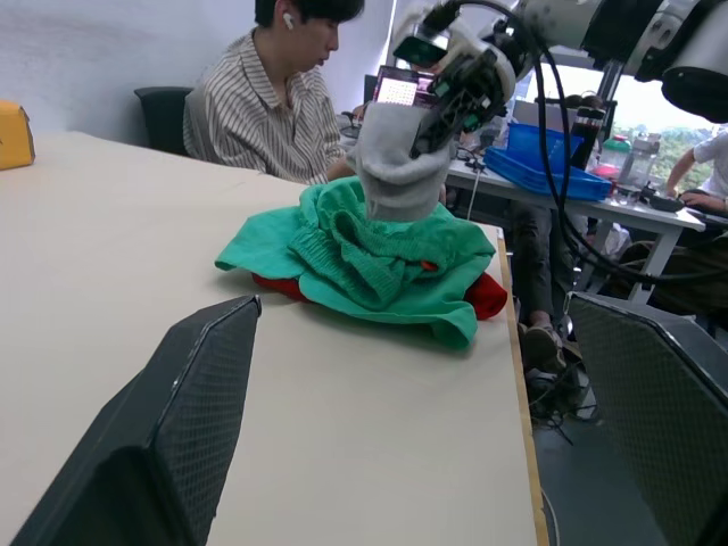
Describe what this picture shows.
A robot arm holds a grey cloth above a pile of green and red fabric on a pale table, while a person sits behind it and the dark jaws of another gripper frame the foreground.
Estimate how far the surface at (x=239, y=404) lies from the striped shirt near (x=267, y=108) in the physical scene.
37.0 inches
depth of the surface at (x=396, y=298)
That's 15.4 inches.
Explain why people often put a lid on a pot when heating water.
A lid traps heat and steam, so the water boils sooner and less energy is wasted.
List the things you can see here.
There are green and red fabrics, a grey cloth, a robot arm, black cables, a pale table, a seated person, a laptop, blue trays, bottles, a yellow object and two dark gripper jaws.
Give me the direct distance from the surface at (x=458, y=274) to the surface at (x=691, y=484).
The distance is about 13.2 inches.
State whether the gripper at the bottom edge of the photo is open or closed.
The gripper is open, with its two dark jaws spread wide apart.
